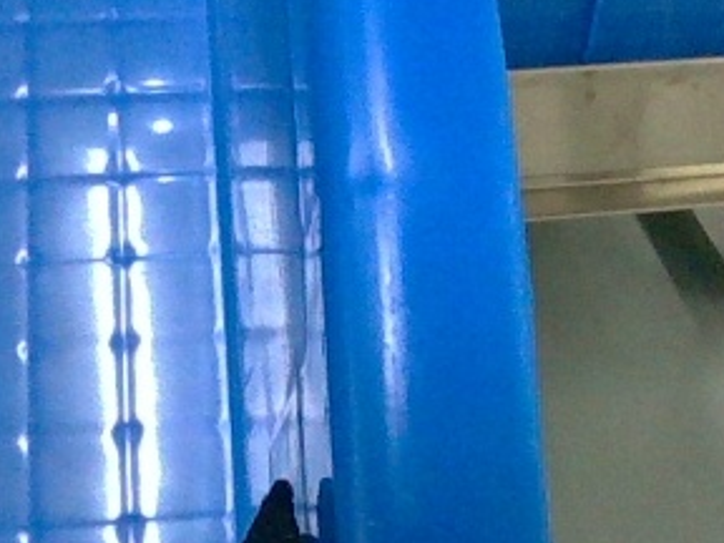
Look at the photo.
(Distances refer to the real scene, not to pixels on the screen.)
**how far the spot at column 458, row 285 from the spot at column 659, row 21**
Roughly 57.1 centimetres in a straight line.

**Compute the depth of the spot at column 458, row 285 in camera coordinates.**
The depth is 7.7 centimetres.

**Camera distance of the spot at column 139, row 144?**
The spot at column 139, row 144 sits about 24.4 centimetres away.

